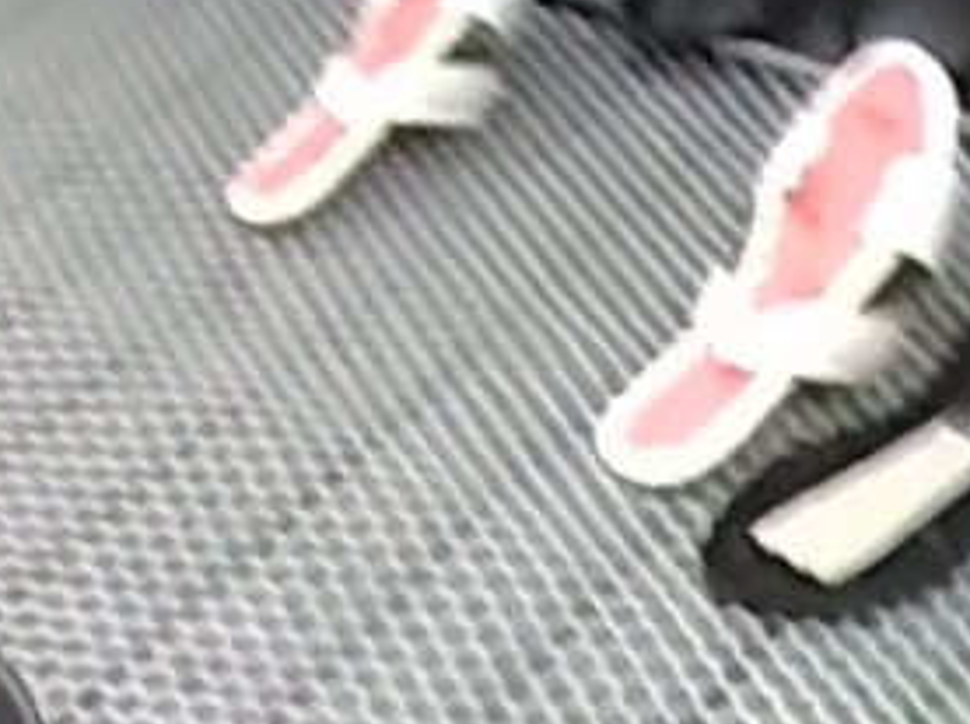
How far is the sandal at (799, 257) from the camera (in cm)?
101.9
